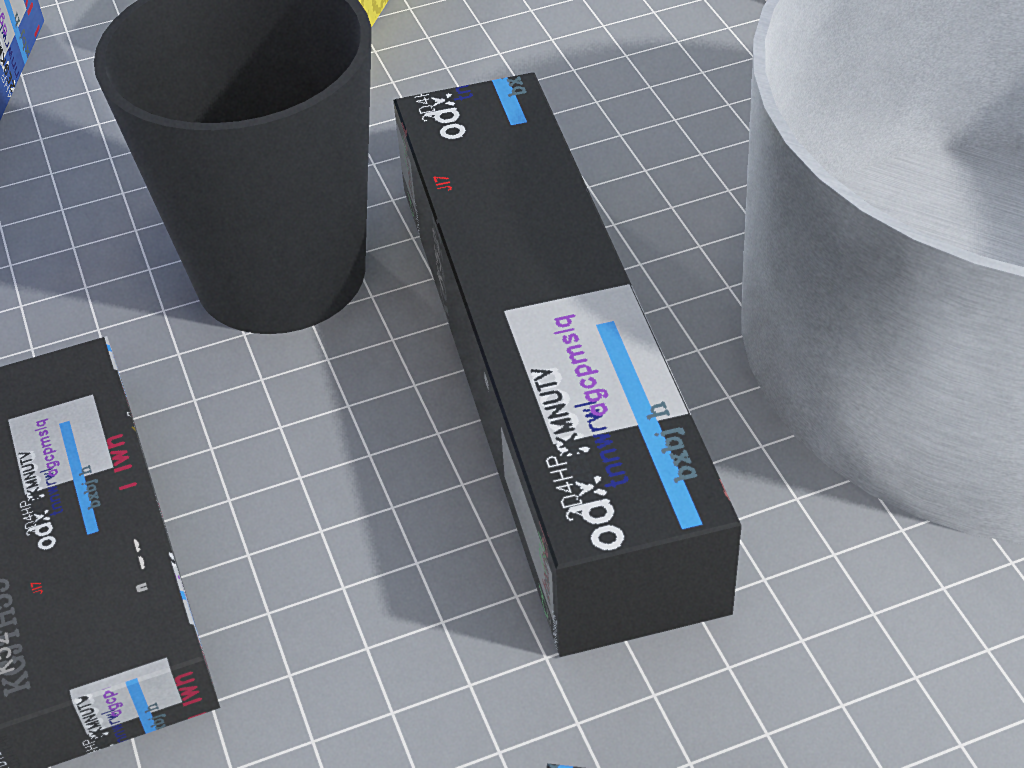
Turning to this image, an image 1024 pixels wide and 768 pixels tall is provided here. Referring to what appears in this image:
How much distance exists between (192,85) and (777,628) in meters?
0.236

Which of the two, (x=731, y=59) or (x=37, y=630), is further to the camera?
(x=731, y=59)

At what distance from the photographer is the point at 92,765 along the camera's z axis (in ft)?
1.276

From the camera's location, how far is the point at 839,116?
499 mm

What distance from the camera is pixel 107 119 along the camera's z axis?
56.5 centimetres

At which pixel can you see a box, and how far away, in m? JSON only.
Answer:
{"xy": [565, 372], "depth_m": 0.418}

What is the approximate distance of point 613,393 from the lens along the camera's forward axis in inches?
16.23

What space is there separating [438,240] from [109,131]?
16.0cm

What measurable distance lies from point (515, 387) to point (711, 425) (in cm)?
6.9

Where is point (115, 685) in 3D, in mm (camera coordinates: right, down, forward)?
(-94, 71, 377)

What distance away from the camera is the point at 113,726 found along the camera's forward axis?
0.386 metres

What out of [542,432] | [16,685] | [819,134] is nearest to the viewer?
[16,685]

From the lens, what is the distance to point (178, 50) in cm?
47.3

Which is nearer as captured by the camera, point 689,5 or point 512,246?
point 512,246

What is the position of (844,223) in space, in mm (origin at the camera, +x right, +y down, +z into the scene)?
(79, -38, 380)

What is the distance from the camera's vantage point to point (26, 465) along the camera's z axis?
425 mm

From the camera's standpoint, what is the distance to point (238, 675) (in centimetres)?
40.5

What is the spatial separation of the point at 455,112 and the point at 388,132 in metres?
0.063
